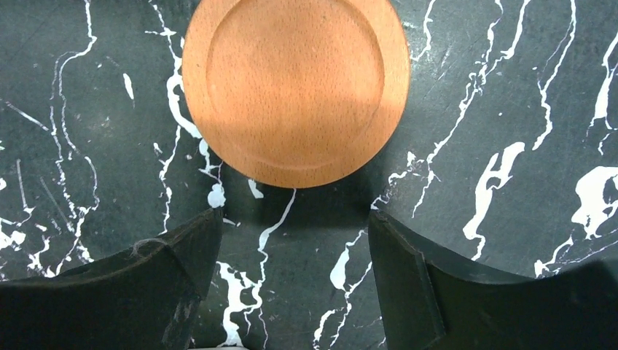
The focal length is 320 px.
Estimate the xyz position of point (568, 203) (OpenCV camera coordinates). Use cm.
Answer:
(12.5, 1.2, 15.1)

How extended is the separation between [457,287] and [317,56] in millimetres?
95

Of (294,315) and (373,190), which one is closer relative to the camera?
(373,190)

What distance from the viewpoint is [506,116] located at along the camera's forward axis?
0.135 meters

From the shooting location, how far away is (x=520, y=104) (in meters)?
0.133

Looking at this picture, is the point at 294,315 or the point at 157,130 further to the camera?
the point at 294,315

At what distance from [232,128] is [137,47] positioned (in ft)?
0.162

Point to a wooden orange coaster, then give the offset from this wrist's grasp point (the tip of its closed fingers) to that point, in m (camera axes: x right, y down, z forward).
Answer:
(295,87), offset (0.002, -0.054, -0.022)

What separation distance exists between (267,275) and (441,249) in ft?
0.338

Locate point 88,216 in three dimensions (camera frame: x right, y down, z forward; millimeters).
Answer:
(-112, 19, 158)

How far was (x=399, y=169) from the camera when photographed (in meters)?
0.146

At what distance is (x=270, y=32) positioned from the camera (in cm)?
11.9

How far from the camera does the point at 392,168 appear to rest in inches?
5.71

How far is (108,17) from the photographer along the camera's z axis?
0.122m

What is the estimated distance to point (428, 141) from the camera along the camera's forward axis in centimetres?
14.0

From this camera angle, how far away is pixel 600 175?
145 millimetres

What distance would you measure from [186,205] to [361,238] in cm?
8.9

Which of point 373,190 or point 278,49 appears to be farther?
point 373,190
